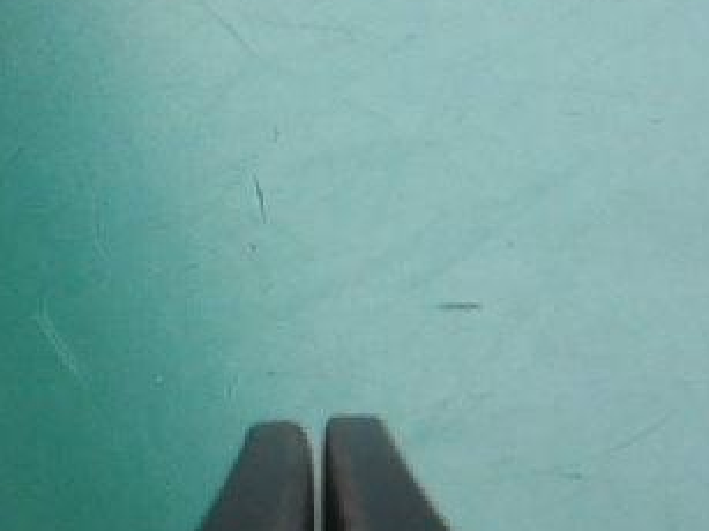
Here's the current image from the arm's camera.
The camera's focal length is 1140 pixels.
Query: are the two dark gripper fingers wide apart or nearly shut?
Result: they're nearly shut, with just a thin gap between them.
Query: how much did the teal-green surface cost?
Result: can't tell from the photo
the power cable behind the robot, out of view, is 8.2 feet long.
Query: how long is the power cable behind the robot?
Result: the power cable is 8.2 feet long.
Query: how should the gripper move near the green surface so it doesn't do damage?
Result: slowly, without pressing or dragging
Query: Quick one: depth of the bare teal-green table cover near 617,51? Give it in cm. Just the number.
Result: 26.4
